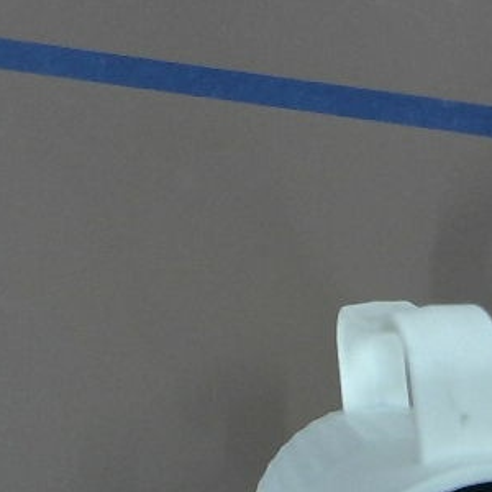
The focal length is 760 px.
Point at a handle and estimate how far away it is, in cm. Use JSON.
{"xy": [432, 361], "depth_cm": 15.4}
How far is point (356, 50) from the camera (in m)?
0.25
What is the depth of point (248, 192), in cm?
25.2
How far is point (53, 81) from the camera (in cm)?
25.3
